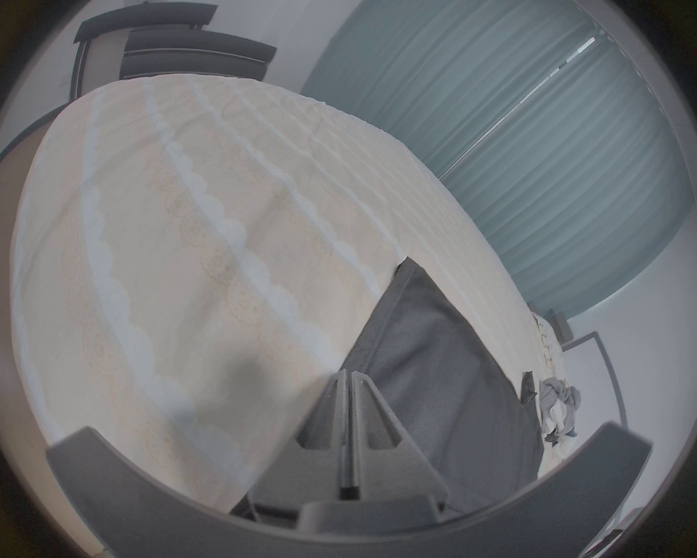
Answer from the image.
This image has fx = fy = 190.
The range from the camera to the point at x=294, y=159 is 19.8 centimeters.
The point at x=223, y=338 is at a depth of 8.3 centimeters.
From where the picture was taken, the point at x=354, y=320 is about 13.6 centimeters away.
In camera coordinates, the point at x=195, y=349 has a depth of 7.2 centimeters.
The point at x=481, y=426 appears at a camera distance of 13.9 centimeters.
